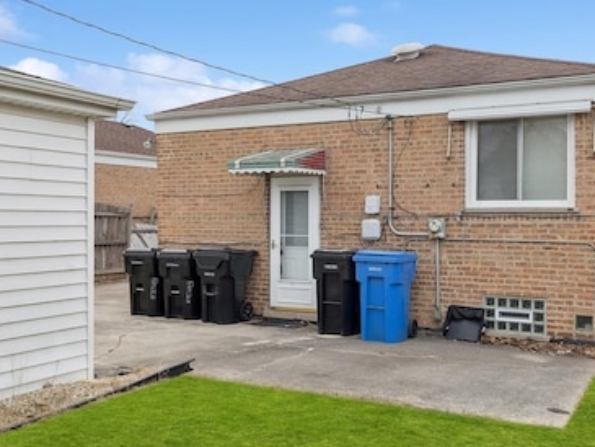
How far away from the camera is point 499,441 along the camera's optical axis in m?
5.14

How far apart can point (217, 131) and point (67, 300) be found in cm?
559

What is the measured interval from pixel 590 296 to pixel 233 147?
589cm

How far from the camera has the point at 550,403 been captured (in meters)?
6.21

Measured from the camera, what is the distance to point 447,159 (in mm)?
9769

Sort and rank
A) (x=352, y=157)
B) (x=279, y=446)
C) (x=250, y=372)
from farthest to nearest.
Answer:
(x=352, y=157), (x=250, y=372), (x=279, y=446)

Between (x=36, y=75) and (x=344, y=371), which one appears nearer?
(x=36, y=75)

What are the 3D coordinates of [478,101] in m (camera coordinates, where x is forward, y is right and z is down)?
(9.47, 2.46, -1.66)

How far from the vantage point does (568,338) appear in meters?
9.01

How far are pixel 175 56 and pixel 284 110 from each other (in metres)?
2.36

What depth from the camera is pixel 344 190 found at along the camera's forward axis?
1062 centimetres

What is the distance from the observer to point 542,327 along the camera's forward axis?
922 cm

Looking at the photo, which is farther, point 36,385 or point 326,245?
point 326,245

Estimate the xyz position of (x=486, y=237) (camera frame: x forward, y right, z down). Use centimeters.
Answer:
(951, 258, 19)

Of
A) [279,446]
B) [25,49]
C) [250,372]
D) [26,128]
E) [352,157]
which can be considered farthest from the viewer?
[352,157]

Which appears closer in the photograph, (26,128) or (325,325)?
(26,128)

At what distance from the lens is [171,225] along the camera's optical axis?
12.2m

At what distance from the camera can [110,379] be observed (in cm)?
692

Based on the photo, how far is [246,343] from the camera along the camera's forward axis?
9.07 m

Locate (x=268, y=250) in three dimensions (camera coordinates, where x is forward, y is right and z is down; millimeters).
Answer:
(11234, -476, 433)

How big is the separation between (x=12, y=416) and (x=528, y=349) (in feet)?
20.2

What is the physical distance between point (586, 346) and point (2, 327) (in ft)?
22.4

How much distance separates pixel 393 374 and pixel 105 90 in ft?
13.6
